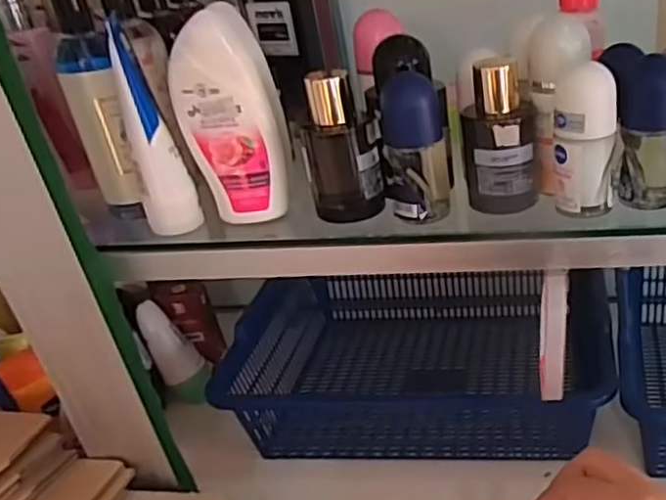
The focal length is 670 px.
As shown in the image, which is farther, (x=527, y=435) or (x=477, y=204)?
(x=527, y=435)

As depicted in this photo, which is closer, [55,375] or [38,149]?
[38,149]

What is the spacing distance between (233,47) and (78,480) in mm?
313

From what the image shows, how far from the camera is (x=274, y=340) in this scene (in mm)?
704

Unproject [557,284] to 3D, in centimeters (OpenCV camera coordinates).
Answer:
(13.9, 2.0, 39.4)

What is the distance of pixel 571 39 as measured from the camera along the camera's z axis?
0.390 meters

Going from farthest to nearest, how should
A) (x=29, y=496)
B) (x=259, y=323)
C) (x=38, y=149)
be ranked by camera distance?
1. (x=259, y=323)
2. (x=29, y=496)
3. (x=38, y=149)

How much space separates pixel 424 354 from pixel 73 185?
367mm

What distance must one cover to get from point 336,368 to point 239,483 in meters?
0.178

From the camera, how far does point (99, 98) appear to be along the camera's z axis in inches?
18.79

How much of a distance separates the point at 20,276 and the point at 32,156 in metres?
0.093

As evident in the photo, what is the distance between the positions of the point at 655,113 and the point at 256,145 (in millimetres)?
243

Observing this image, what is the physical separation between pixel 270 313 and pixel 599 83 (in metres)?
0.431

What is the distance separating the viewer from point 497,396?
2.084 ft

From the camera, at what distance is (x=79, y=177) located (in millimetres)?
551

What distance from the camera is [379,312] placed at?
78.4 centimetres

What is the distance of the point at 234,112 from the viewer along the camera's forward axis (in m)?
0.433

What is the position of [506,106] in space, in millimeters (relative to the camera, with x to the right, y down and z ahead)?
(105, -87, 397)

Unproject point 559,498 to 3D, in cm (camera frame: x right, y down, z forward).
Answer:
(12.2, 13.4, 33.6)

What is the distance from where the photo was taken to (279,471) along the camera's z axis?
23.31 inches

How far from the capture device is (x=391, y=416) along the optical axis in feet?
2.094

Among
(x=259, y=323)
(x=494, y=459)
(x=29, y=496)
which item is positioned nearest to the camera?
(x=29, y=496)
